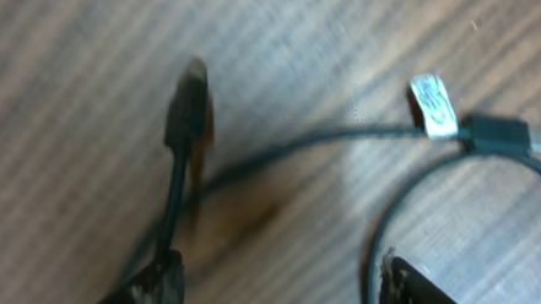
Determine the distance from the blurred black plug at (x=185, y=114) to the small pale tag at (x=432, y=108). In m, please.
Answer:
I get 0.081m.
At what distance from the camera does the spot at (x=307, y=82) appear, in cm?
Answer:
That's 13.6cm.
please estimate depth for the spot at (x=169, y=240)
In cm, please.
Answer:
Somewhere near 13.9cm.
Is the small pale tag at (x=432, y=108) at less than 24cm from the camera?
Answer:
yes
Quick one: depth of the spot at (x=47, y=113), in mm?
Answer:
The spot at (x=47, y=113) sits about 138mm away.
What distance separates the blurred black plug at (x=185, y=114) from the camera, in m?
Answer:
Estimated at 0.134m.
